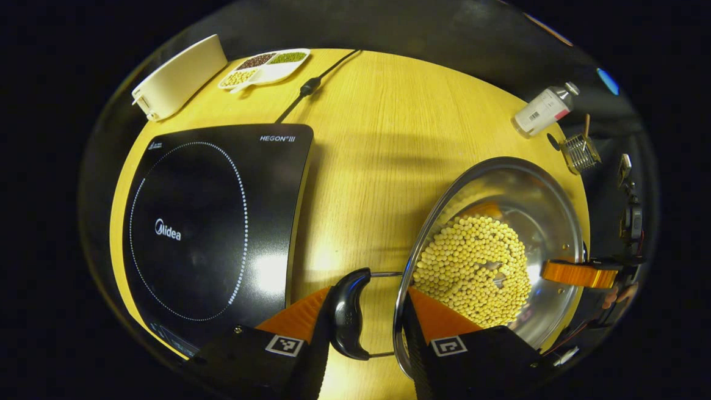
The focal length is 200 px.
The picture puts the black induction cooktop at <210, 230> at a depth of 0.126 meters.
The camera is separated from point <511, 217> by 0.181 meters.
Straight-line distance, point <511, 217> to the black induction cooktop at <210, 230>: 0.314 meters.
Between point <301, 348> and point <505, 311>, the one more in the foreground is point <301, 348>.
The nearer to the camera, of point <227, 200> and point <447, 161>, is point <227, 200>.
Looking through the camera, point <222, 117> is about 0.212 meters away.
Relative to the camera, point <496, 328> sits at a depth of 0.056 meters.
